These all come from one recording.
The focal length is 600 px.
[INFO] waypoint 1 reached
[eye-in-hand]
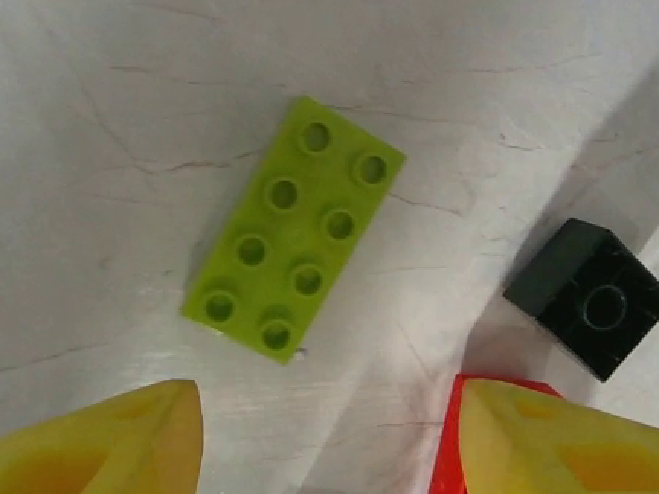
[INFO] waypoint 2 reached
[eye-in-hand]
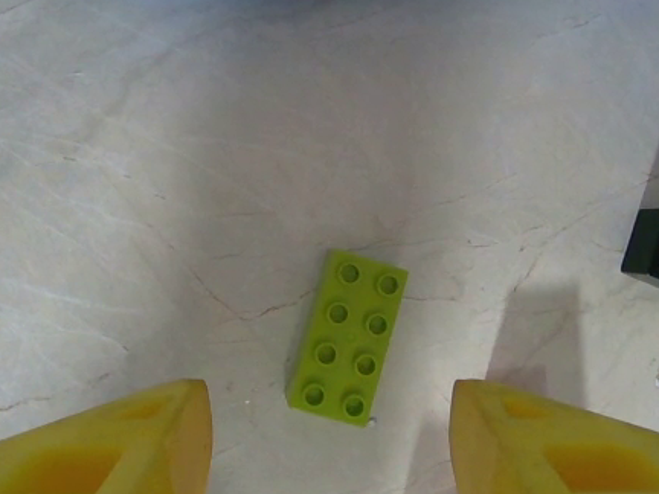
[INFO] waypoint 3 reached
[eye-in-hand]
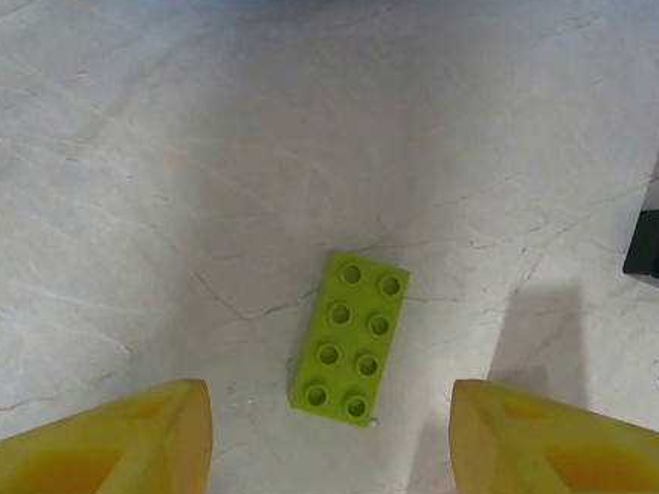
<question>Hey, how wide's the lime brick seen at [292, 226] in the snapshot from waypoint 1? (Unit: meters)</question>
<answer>roughly 0.031 metres</answer>
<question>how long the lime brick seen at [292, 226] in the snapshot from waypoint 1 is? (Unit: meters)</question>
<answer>I'd say 0.062 metres.</answer>
